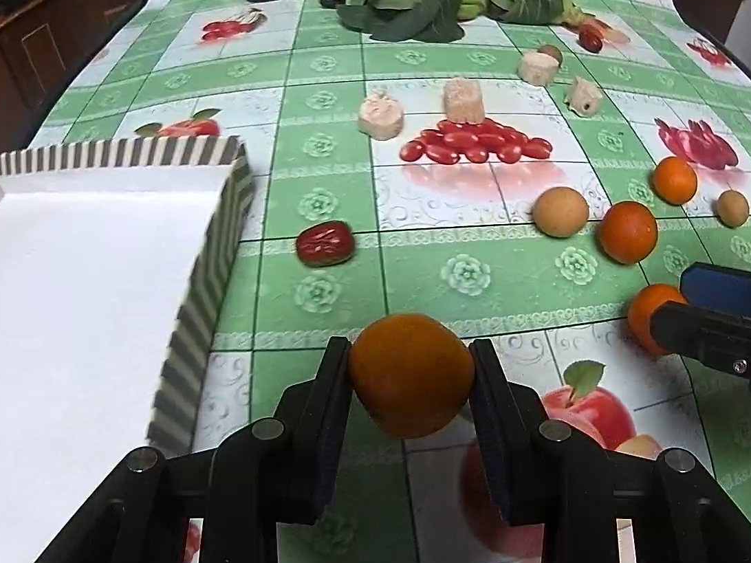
**Which half of a non-mirrored copy of this photo contains the part of the white tray at (48, 343), left or right?**
left

**Which side edge, right or left, would the white tray at (48, 343) leave the frame through if it took the shortest horizontal path out?**
left

